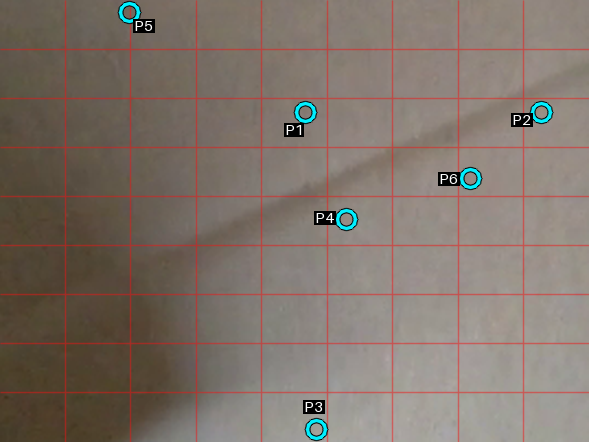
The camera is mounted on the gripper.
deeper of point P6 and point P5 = point P6
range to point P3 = 131mm
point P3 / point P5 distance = 67mm
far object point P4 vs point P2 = point P2
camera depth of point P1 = 122mm
